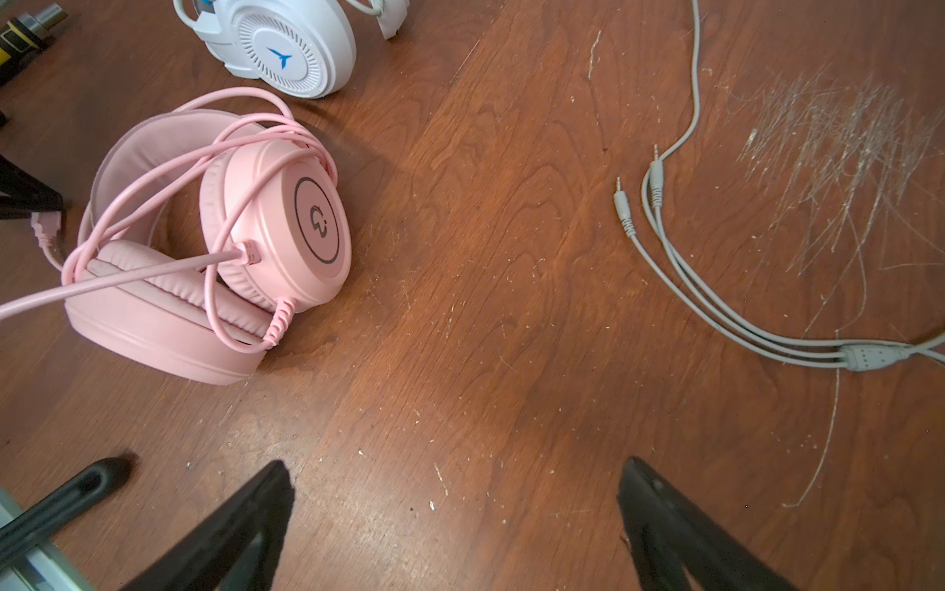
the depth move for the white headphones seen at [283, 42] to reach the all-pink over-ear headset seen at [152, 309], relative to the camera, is closer
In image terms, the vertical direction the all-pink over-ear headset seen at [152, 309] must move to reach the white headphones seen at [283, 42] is up.
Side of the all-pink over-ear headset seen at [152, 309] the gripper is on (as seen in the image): right
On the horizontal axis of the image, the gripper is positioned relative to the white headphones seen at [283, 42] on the right.
